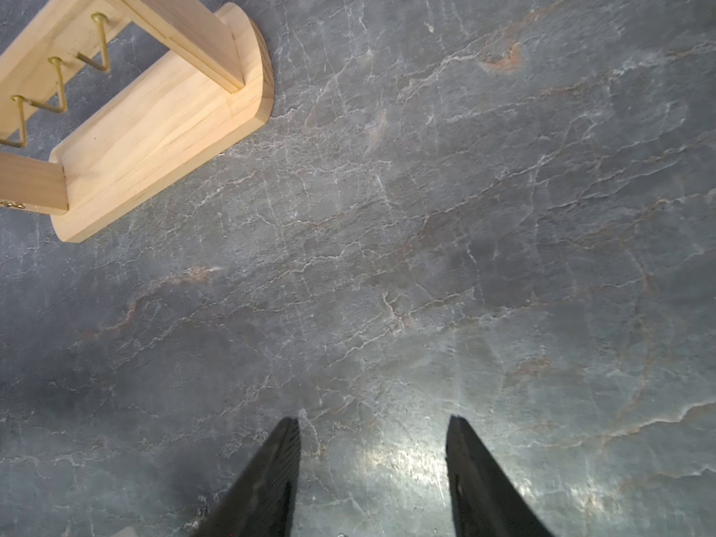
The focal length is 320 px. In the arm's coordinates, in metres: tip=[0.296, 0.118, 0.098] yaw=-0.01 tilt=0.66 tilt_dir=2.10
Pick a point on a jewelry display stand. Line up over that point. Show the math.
Jewelry display stand: at (153, 124)
Going straight down, the gripper lands at: (431, 368)
Error right in the picture ≈ -0.212 m
Error up in the picture ≈ 0.158 m
Picture right, in the arm's axes = (cos(yaw), sin(yaw)) = (cos(-0.01), sin(-0.01)) = (1.000, -0.010)
Picture up, in the arm's axes = (-sin(yaw), cos(yaw)) = (0.010, 1.000)
Move = error right * picture right + error up * picture up = -0.212 * (1.000, -0.010) + 0.158 * (0.010, 1.000) = (-0.210, 0.160) m
Goal = tip + move = (0.296, 0.118) + (-0.210, 0.160) = (0.086, 0.278) m
Distance to move = sqrt((-0.210)^2 + 0.160^2) = 0.264 m
Already lined up (within 0.02 m)? 0.264 >= 0.02, so no
